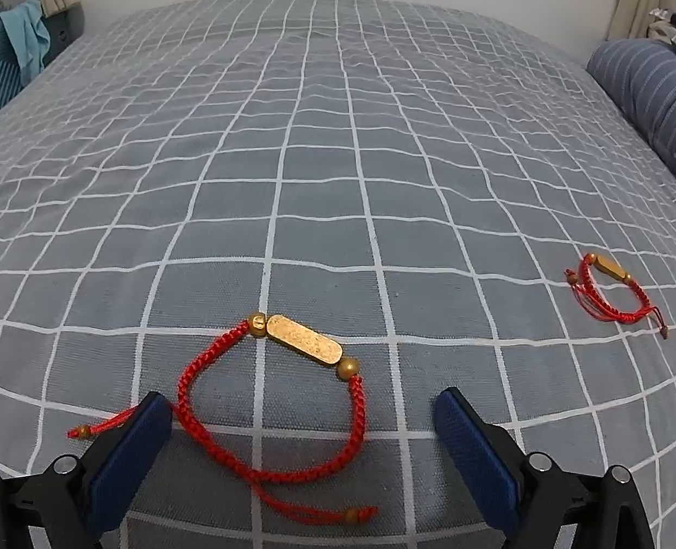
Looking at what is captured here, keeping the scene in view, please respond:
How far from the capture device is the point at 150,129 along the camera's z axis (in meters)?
0.247

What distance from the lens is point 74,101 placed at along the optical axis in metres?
0.328

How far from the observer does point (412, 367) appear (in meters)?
0.120

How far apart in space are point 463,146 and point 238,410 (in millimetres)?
258

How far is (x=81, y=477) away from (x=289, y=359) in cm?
8.1

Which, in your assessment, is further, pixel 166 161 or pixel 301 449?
pixel 166 161

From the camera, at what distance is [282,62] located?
37.6 centimetres

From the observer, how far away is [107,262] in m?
0.142

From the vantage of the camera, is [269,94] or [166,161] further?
[269,94]

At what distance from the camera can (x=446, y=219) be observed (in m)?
0.181

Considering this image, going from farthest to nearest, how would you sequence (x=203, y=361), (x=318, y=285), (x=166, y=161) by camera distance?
(x=166, y=161)
(x=318, y=285)
(x=203, y=361)

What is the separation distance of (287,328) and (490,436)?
78 millimetres

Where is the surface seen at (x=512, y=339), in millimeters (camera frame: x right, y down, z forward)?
(79, 27, 133)

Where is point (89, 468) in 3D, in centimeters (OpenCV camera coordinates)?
(-5.9, 4.6, 5.3)

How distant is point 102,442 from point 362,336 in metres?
0.097

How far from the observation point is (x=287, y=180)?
19.2 cm

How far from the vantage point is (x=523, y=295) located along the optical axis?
15.1cm

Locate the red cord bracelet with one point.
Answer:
(271, 416)
